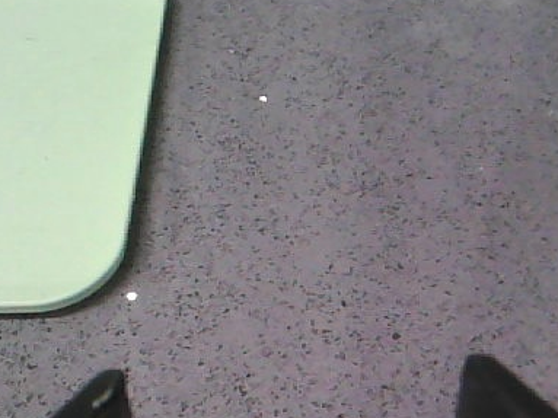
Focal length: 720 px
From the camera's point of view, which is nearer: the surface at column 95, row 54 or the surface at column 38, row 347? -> The surface at column 38, row 347 sits closer.
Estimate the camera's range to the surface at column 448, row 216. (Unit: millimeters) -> I'd say 345 mm.
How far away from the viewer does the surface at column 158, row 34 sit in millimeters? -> Looks like 428 mm.
